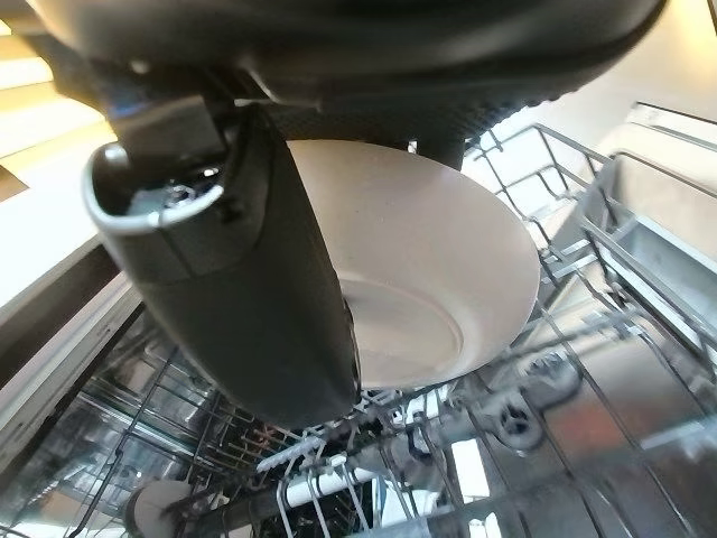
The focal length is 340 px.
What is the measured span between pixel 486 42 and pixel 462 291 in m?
0.081

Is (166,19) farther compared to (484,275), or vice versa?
(484,275)

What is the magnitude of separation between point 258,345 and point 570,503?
225 millimetres

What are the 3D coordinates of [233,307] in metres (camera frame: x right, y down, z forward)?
(-0.020, 0.005, 0.056)

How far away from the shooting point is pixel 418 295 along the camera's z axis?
113mm

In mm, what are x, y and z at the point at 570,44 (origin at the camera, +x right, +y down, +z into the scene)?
(29, -32, 46)

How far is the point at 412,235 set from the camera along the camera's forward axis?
105mm

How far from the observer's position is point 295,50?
4.3 centimetres

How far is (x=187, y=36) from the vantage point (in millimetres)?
40

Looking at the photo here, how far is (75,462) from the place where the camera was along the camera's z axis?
214mm

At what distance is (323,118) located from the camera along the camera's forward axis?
0.077 m

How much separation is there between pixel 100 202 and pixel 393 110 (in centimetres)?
5.0

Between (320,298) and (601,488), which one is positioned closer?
(320,298)

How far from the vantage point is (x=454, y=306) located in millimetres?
118

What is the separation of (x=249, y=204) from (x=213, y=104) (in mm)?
14

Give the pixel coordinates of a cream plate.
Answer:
(426, 281)

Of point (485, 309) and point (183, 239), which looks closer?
point (183, 239)

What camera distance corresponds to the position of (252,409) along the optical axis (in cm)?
7.6
